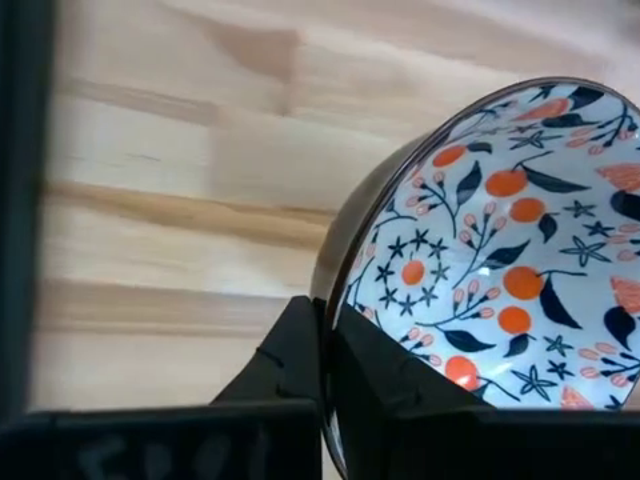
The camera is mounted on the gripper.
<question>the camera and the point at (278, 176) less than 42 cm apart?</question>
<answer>yes</answer>
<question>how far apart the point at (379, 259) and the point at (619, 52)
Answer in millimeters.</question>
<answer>259 mm</answer>
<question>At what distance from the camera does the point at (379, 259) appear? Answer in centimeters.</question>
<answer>15.2 cm</answer>
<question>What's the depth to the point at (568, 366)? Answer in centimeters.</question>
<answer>16.6 cm</answer>
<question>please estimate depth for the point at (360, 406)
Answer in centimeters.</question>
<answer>7.2 cm</answer>
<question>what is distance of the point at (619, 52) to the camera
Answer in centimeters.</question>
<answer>29.4 cm</answer>
